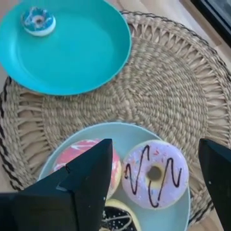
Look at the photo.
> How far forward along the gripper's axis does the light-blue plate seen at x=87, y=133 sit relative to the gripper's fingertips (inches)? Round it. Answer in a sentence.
The forward offset of the light-blue plate seen at x=87, y=133 from the gripper's fingertips along the gripper's pointing direction is 6 in.
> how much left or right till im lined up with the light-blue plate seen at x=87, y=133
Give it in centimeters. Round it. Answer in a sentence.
The left/right displacement of the light-blue plate seen at x=87, y=133 relative to the tool tip is 8 cm to the left.
